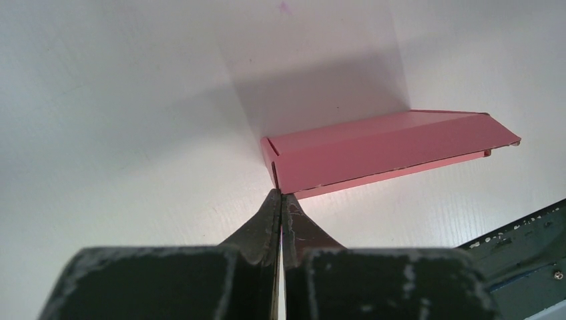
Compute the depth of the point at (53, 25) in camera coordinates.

7.2 inches or so.

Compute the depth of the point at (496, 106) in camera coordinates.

10.1 inches or so.

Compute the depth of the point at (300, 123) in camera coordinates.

9.0 inches or so.

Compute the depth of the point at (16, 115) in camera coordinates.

7.6 inches or so.

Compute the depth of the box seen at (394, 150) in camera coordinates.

6.0 inches or so.

